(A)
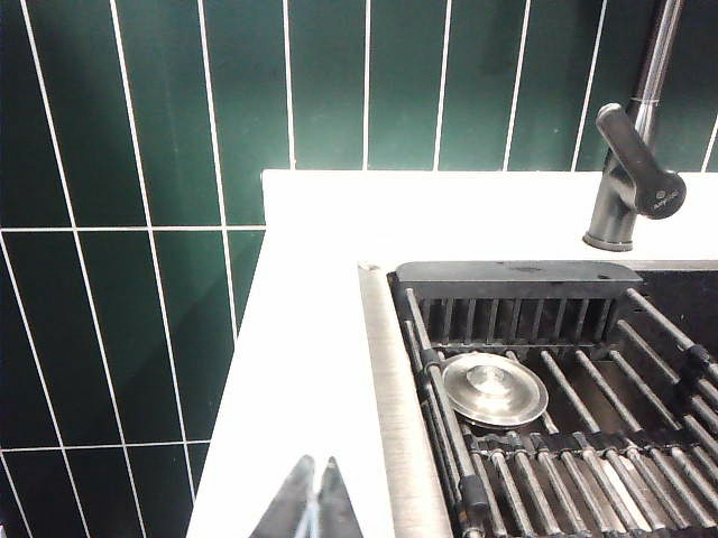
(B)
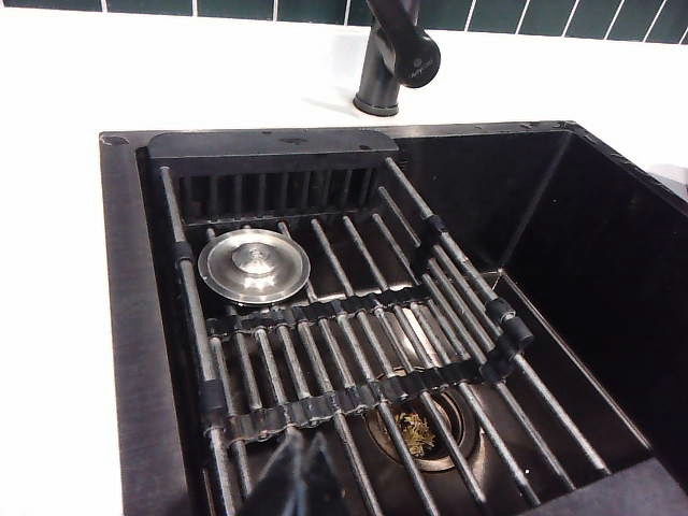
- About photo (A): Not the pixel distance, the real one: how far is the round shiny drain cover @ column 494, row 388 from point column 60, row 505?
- Around 66.6 centimetres
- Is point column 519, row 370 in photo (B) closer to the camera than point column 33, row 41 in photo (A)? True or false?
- True
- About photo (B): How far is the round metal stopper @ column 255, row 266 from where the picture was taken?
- Around 37.4 centimetres
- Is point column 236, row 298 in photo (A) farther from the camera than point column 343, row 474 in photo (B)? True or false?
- True
